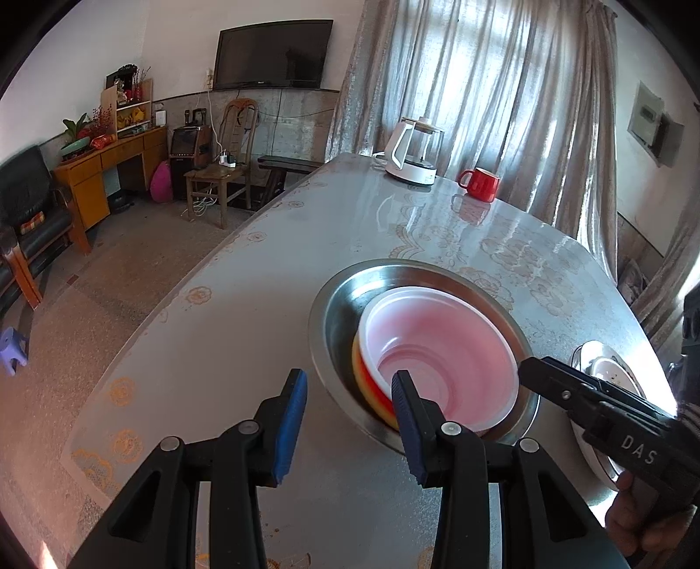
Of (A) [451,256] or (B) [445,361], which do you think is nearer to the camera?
(B) [445,361]

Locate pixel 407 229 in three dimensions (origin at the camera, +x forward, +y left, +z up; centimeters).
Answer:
(40.9, -9.3, 12.2)

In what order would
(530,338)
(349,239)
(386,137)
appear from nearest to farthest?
1. (530,338)
2. (349,239)
3. (386,137)

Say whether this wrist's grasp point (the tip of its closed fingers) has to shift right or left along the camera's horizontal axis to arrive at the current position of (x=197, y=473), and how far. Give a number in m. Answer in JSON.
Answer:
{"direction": "left", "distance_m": 0.045}

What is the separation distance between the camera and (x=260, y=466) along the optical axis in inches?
2.45

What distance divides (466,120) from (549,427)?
185.1cm

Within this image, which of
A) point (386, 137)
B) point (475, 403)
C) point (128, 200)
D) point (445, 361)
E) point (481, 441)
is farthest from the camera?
point (128, 200)

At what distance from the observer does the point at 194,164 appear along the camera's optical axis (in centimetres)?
176.5

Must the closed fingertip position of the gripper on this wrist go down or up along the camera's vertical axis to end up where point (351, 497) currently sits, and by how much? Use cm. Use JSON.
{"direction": "down", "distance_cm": 8.4}

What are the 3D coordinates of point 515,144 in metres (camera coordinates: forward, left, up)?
(1.315, -1.135, 1.097)

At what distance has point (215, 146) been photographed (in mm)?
1802

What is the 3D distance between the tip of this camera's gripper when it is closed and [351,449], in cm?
6.7

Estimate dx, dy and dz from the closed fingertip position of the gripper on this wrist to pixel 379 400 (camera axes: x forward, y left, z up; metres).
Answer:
(0.005, -0.017, -0.015)

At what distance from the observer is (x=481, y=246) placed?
428 mm

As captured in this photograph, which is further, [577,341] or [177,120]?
[177,120]

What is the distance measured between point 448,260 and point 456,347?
19.7cm

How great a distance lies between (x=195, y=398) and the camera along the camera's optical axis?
16.2 cm

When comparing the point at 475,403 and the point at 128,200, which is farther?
the point at 128,200

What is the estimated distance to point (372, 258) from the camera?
32.6cm

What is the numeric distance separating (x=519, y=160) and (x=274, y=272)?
193.6 cm

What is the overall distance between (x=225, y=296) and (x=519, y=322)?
1.102ft

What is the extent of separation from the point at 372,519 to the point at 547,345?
0.938 ft

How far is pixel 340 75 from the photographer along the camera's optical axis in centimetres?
136.1

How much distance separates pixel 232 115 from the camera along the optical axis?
1622 millimetres

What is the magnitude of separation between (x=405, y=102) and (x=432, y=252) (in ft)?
5.34

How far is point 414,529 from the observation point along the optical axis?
0.402 ft

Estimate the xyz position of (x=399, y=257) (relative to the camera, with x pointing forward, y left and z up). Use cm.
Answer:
(33.9, -6.6, 6.3)
